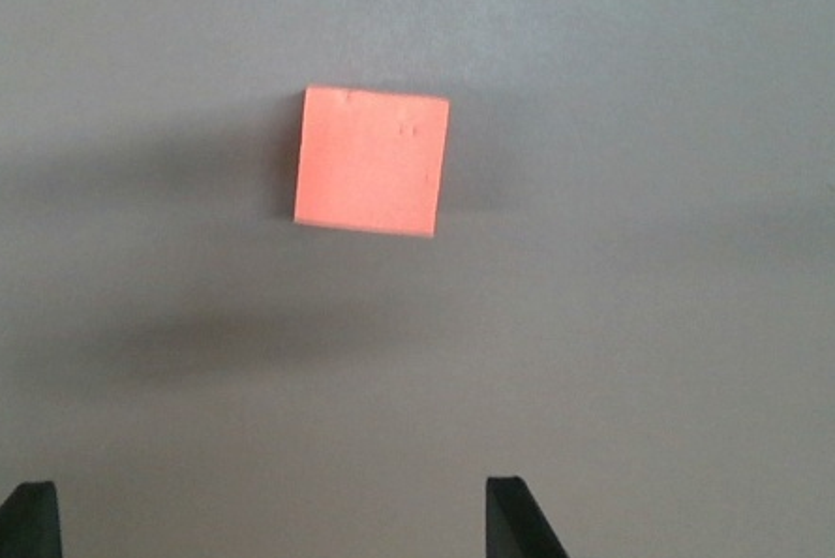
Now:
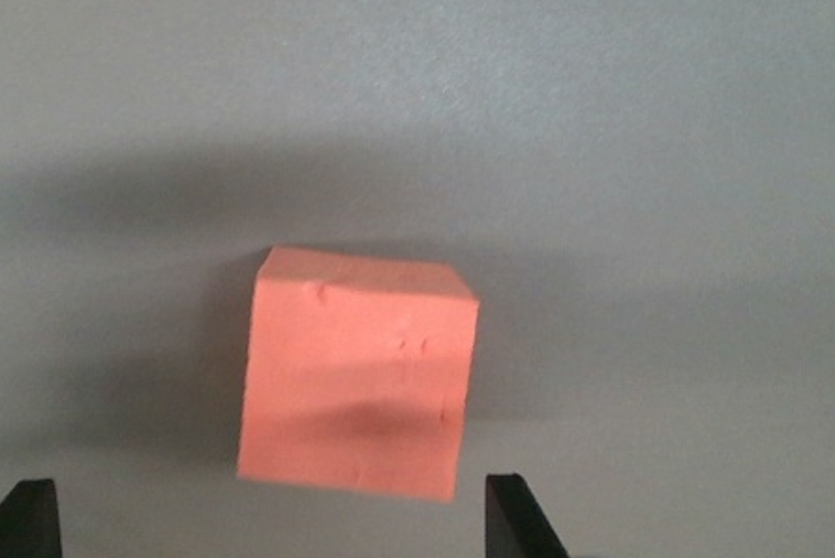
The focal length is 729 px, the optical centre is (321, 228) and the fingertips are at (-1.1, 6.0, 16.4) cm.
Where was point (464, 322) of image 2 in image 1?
[440, 114]
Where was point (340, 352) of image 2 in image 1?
[361, 134]
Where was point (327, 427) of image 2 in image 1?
[352, 184]
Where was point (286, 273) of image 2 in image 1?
[324, 87]
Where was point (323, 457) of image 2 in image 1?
[351, 205]
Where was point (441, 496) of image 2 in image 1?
[426, 232]
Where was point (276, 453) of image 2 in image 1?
[322, 202]
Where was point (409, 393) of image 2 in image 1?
[405, 162]
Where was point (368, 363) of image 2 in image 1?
[379, 142]
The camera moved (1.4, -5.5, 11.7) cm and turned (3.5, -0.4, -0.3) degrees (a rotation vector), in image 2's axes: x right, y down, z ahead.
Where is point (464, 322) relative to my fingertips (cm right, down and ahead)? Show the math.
Same point in image 1: (440, 114)
Lens distortion: small
Without the rotation = (440, 114) rotated by (-3.5, 0.4, 0.3) degrees = (445, 160)
Shift in y = 160 − 322 = -162 px
Pixels from centre = 160 − 228 = -68 px
Depth = (focal length × move down − pixels from centre × move ahead) / shift = (729 × (-5.5) − (-68) × 11.7) / (-162) = (-4009.5 − (-795.6)) / (-162) = -3213.9 / (-162) = 19.8 cm
Right of the camera = (x − centre x) × depth / focal length = (464 − 321) × 19.8 / 729 = 3.9 cm
Down from the camera = (y − centre y) × depth / focal length = (322 − 228) × 19.8 / 729 = 2.6 cm
From the fingertips = (right, down, depth) − fingertips = (3.9, 2.6, 19.8) − (-1.1, 6.0, 16.4) = (5.0, -3.4, 3.4) cm
Between the fingers? no
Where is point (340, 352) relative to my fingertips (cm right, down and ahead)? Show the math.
Same point in image 1: (361, 134)
Lens distortion: small
Without the rotation = (361, 134) rotated by (-3.5, 0.4, 0.3) degrees = (366, 179)
Shift in y = 179 − 352 = -173 px
Pixels from centre = 179 − 228 = -49 px
Depth = (focal length × move down − pixels from centre × move ahead) / shift = (729 × (-5.5) − (-49) × 11.7) / (-173) = (-4009.5 − (-573.3)) / (-173) = -3436.2 / (-173) = 19.9 cm
Right of the camera = (x − centre x) × depth / focal length = (340 − 321) × 19.9 / 729 = 0.5 cm
Down from the camera = (y − centre y) × depth / focal length = (352 − 228) × 19.9 / 729 = 3.4 cm
From the fingertips = (right, down, depth) − fingertips = (0.5, 3.4, 19.9) − (-1.1, 6.0, 16.4) = (1.6, -2.6, 3.5) cm
Between the fingers? no
